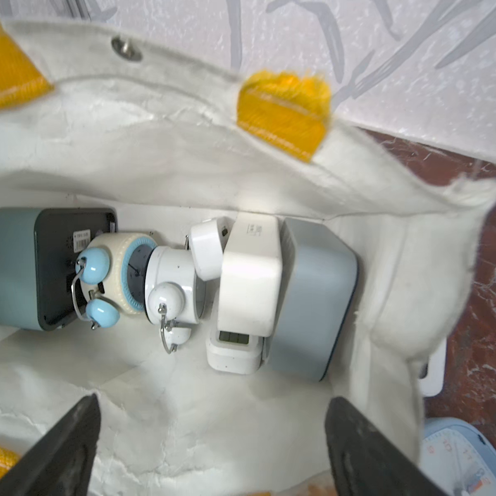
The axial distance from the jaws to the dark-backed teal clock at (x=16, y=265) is 128 millimetres.
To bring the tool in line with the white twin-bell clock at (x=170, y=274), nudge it left.
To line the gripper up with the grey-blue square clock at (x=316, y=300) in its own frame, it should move 72 millimetres right and 28 millimetres down.
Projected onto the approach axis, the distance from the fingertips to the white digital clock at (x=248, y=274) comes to 120 millimetres.
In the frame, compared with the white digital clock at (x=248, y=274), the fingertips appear lower.
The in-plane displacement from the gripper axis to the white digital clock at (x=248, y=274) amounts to 27 millimetres right and 23 millimetres down.
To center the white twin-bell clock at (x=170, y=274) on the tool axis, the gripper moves 41 millimetres left and 55 millimetres down.
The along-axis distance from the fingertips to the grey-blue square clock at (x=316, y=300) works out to 95 millimetres.
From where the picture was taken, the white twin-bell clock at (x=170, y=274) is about 275 millimetres away.
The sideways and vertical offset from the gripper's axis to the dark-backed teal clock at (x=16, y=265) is 155 millimetres left and 22 millimetres down.
